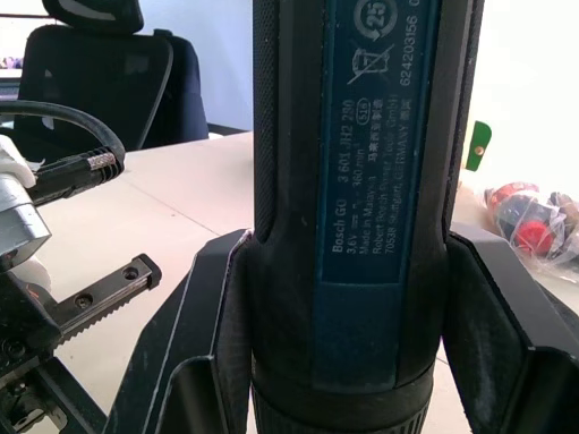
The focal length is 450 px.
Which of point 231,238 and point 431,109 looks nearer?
point 431,109

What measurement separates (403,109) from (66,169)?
0.311 feet

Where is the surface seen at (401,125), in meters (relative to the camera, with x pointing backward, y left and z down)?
(-0.065, -0.016, -0.013)

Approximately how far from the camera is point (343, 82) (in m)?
0.063

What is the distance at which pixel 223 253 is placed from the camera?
79mm

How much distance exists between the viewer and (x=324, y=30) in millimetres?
62

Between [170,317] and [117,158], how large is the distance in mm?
82

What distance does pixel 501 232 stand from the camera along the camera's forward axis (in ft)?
1.526

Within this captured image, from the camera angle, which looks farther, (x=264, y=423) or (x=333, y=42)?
(x=264, y=423)

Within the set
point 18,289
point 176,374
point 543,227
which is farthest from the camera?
point 543,227

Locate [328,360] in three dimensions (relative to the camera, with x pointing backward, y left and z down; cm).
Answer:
(-7.7, -0.7, 2.5)

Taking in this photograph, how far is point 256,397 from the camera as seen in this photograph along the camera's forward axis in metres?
0.089

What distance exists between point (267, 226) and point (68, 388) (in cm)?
10.2

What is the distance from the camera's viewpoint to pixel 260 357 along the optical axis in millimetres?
83

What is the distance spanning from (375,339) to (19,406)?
12.7cm

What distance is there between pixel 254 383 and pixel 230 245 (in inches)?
1.14

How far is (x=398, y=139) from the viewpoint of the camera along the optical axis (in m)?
0.065

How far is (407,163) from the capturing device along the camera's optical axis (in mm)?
66

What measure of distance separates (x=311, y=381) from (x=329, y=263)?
0.024 m

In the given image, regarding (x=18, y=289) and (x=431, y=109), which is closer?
(x=431, y=109)

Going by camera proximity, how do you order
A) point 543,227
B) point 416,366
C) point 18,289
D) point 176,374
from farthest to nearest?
1. point 543,227
2. point 18,289
3. point 416,366
4. point 176,374

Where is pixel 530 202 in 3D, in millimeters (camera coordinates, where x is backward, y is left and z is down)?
(-468, -259, -15)

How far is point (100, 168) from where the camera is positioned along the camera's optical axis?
0.417 ft
